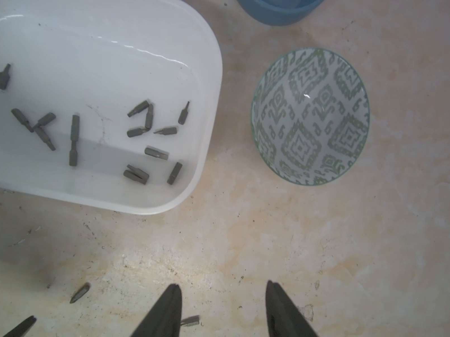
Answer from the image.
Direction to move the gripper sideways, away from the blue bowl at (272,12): left.
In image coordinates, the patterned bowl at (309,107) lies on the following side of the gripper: right.
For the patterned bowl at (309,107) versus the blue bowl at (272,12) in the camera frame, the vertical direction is down.
